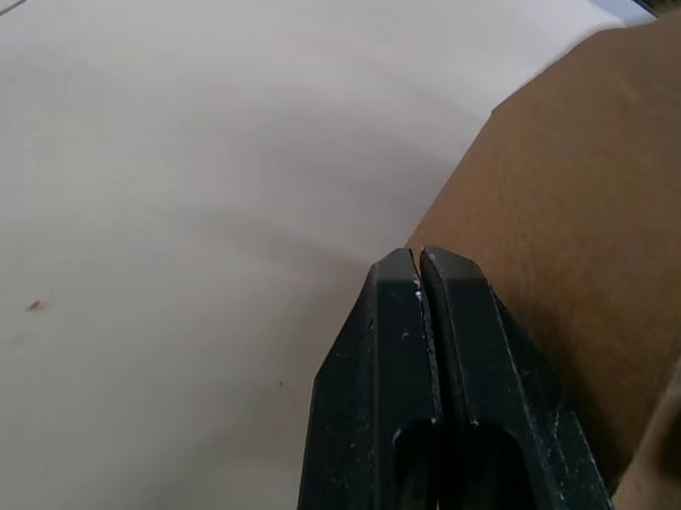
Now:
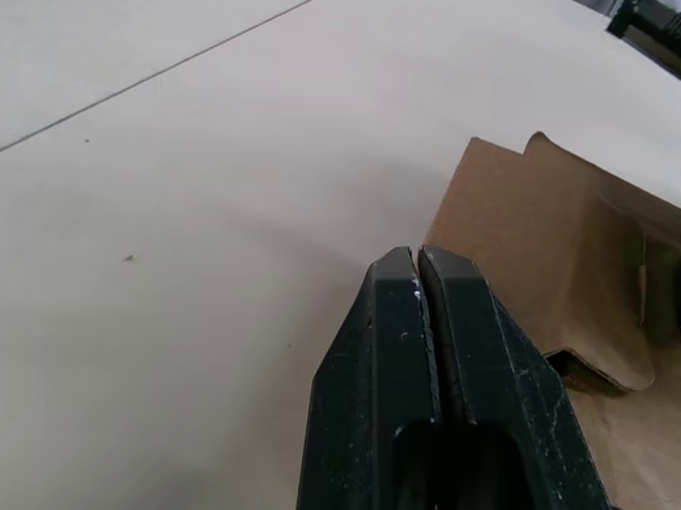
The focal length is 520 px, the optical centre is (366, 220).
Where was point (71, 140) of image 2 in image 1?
out of view
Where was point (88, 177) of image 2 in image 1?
out of view
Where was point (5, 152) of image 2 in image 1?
out of view
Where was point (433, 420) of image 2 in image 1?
on the gripper
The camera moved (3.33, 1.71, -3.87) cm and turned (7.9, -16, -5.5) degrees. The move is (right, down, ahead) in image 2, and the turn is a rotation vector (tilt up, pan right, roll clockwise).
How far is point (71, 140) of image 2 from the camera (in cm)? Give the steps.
Same point in image 1: out of view, so can't triangulate
Depth by eye ≈ 17.7 cm
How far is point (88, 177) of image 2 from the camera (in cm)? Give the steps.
Same point in image 1: out of view, so can't triangulate
Depth by eye ≈ 16.9 cm
